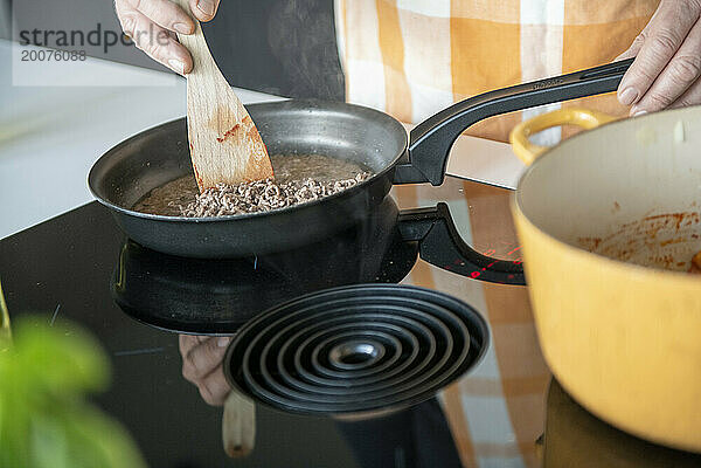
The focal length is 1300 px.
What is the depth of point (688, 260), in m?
0.822
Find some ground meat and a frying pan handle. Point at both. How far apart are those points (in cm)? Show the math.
Ground meat: pixel (263, 195), depth ~ 98.0 cm
Frying pan handle: pixel (491, 105), depth ~ 91.8 cm
Difference across the image ~ 17.7 cm
Depth difference = 98.0 - 91.8 = 6.2 cm
Total distance = sqrt(difference across the image**2 + depth difference**2) = sqrt(17.7**2 + 6.2**2) = 18.8 cm
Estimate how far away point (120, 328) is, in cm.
86.6
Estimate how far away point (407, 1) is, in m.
1.182
